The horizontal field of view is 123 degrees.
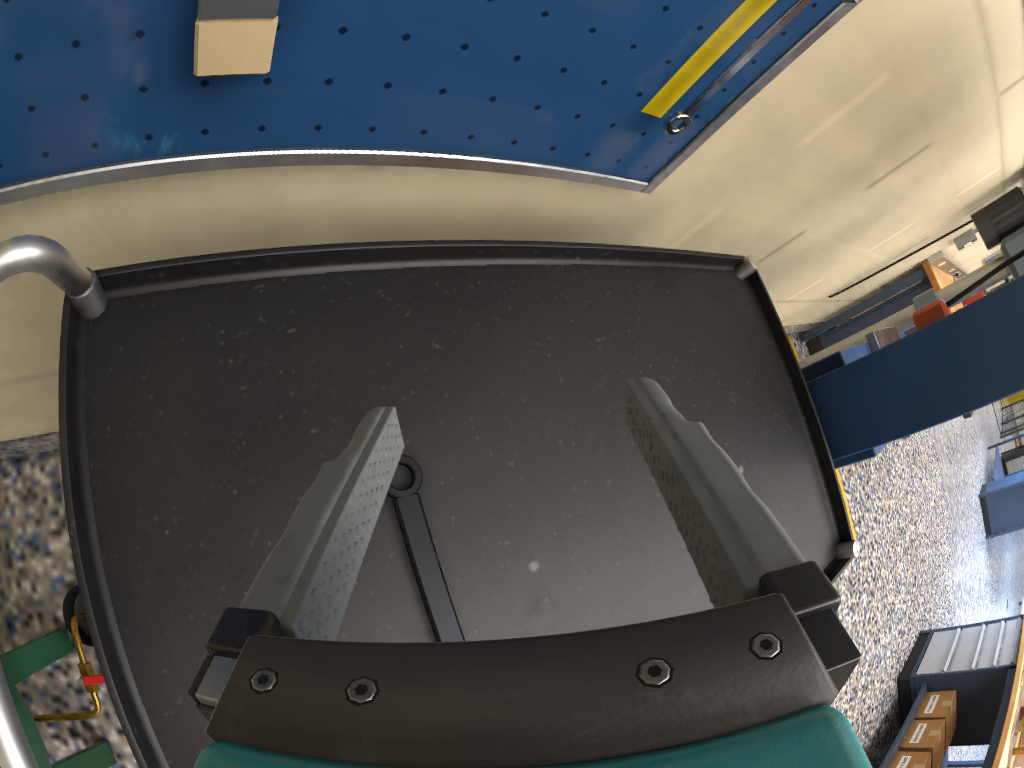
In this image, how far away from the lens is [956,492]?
3.489 meters

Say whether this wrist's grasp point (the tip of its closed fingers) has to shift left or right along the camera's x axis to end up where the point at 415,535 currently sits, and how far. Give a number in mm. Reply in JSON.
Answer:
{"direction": "left", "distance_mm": 62}

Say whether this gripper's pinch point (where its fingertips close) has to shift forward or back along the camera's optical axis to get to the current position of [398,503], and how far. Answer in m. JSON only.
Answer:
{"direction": "forward", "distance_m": 0.127}

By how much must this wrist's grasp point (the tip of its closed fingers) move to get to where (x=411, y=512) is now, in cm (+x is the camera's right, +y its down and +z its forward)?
(-6.5, 7.2, 12.9)

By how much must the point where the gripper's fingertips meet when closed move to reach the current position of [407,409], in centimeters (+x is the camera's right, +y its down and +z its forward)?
(-7.3, 0.7, 16.1)

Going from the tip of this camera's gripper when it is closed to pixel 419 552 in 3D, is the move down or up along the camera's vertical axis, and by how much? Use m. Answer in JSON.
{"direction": "down", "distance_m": 0.097}

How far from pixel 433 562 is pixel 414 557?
0.52 inches

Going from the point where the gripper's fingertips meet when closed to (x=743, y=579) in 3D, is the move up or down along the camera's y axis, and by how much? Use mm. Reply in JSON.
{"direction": "down", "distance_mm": 24}

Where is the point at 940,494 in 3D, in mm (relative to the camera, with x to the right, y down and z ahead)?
(4026, 1038, 3120)

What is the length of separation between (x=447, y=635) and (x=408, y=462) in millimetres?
117

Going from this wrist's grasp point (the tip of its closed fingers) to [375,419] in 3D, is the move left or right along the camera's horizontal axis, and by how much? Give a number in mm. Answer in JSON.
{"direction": "left", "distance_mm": 45}

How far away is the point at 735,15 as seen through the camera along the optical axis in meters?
0.321

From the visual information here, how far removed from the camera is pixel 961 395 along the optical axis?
39.4 cm

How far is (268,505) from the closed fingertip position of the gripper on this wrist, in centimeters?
19.0

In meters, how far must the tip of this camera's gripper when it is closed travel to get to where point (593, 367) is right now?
0.263

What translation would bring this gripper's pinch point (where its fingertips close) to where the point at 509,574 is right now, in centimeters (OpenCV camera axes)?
(-0.2, 12.3, 15.0)

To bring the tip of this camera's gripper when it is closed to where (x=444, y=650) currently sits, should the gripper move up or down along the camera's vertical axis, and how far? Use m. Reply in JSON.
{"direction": "down", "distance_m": 0.025}

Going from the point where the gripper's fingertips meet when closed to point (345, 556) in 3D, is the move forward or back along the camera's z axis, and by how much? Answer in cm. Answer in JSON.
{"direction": "back", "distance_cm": 6.5}

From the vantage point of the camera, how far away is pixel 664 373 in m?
0.461
